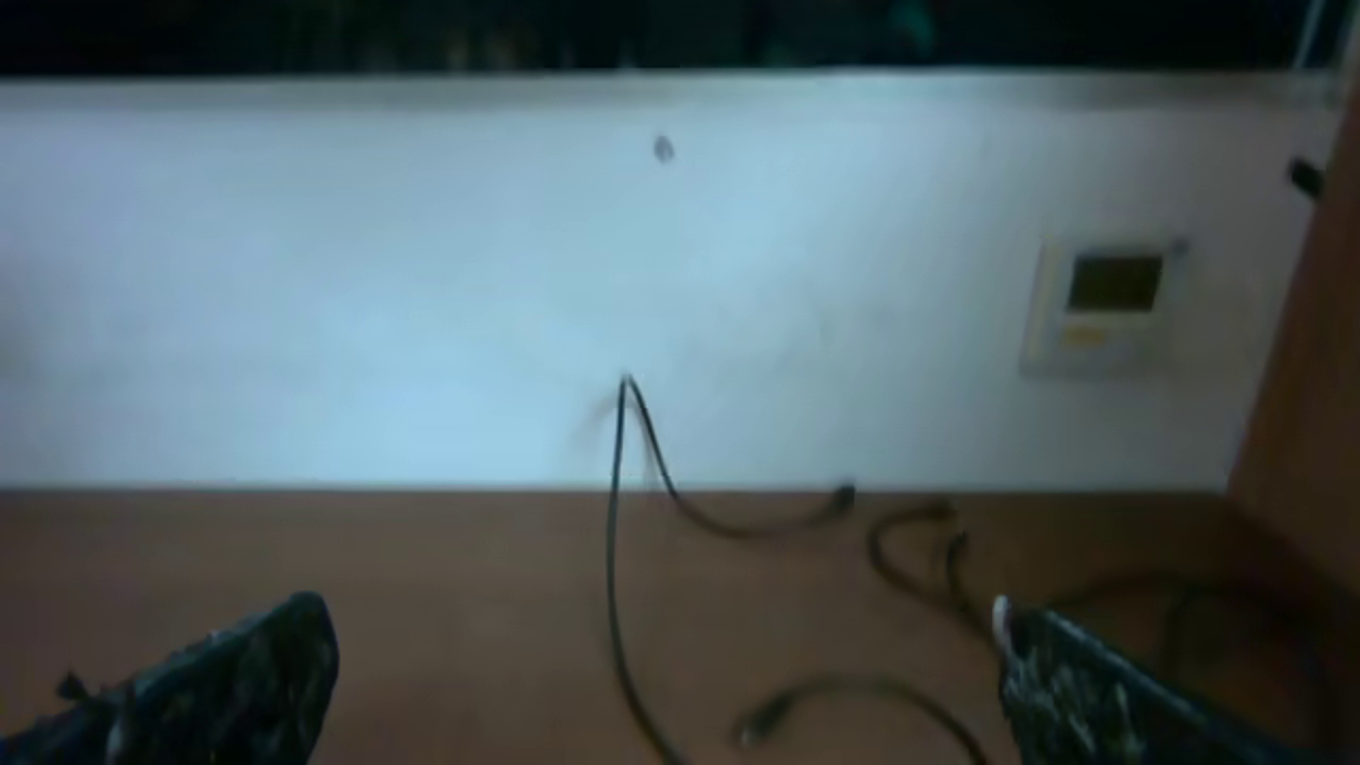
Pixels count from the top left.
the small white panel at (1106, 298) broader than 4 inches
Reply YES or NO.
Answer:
YES
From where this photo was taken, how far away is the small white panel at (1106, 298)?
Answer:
24.6 inches
